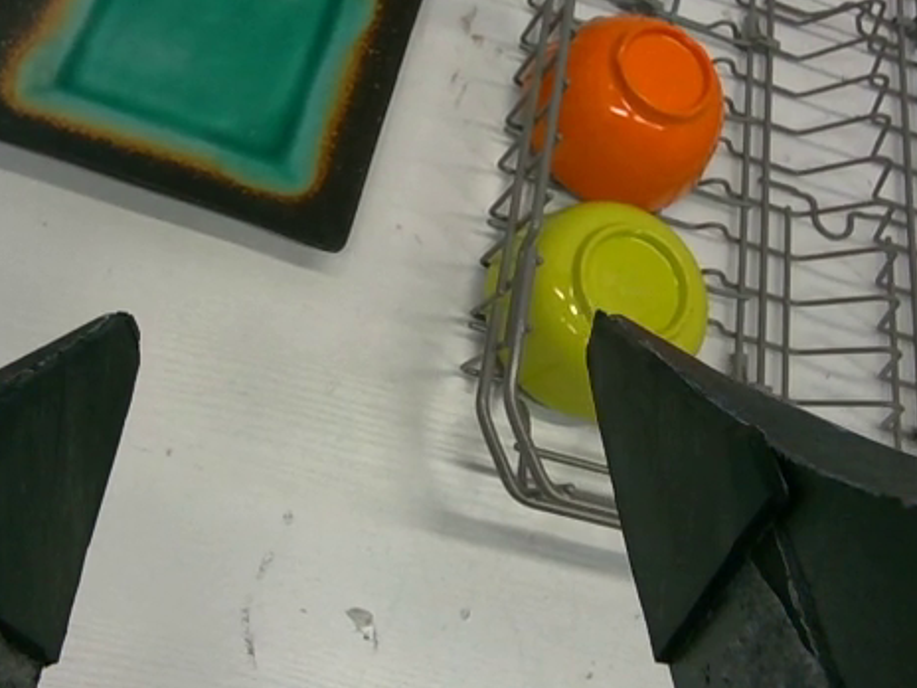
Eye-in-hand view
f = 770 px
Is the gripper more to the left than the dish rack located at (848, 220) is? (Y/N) Y
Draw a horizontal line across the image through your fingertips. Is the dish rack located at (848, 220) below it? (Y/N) N
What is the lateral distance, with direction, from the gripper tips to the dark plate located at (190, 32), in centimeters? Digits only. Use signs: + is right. -10.1
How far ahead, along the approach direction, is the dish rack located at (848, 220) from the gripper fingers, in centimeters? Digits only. 24.2
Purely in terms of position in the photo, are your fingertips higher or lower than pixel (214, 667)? higher
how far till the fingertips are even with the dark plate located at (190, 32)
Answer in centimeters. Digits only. 27.7
